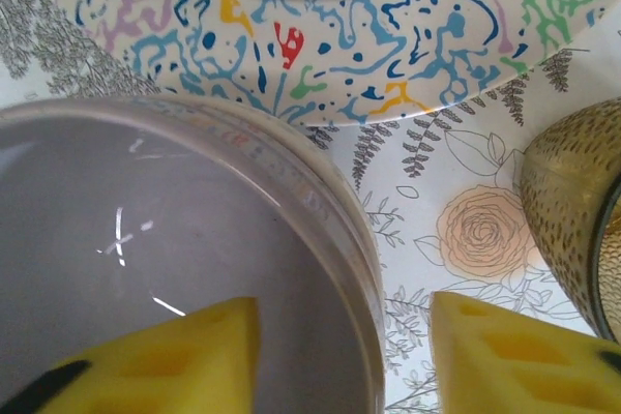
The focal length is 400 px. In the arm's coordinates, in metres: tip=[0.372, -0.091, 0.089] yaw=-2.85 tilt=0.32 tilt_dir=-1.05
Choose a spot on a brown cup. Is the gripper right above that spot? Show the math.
Brown cup: pixel (600, 216)
Going straight down, the gripper lands at: (342, 313)
Gap right in the picture ≈ 0.053 m
Gap up in the picture ≈ 0.025 m
Picture right, in the arm's axes = (cos(yaw), sin(yaw)) = (cos(-2.85), sin(-2.85)) = (-0.958, -0.287)
Picture up, in the arm's axes = (-sin(yaw), cos(yaw)) = (0.287, -0.958)
Move = gap right · picture right + gap up · picture up = 0.053 · (-0.958, -0.287) + 0.025 · (0.287, -0.958) = (-0.044, -0.039) m
New position = tip + move = (0.372, -0.091) + (-0.044, -0.039) = (0.328, -0.130) m
Length of the move = √((-0.044)² + (-0.039)²) = 0.059 m
Lined up (within 0.02 m)? 0.059 ≥ 0.02, so no
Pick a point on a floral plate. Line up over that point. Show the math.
Floral plate: pixel (414, 51)
Going straight down, the gripper lands at: (342, 313)
Gap right in the picture ≈ 0.022 m
Gap up in the picture ≈ 0.066 m
Picture right, in the arm's axes = (cos(yaw), sin(yaw)) = (cos(-2.85), sin(-2.85)) = (-0.958, -0.287)
Picture up, in the arm's axes = (-sin(yaw), cos(yaw)) = (0.287, -0.958)
Move = gap right · picture right + gap up · picture up = 0.022 · (-0.958, -0.287) + 0.066 · (0.287, -0.958) = (-0.002, -0.070) m
New position = tip + move = (0.372, -0.091) + (-0.002, -0.070) = (0.370, -0.161) m
Length of the move = √((-0.002)² + (-0.070)²) = 0.070 m
Already lined up (within 0.02 m)? 0.070 ≥ 0.02, so no
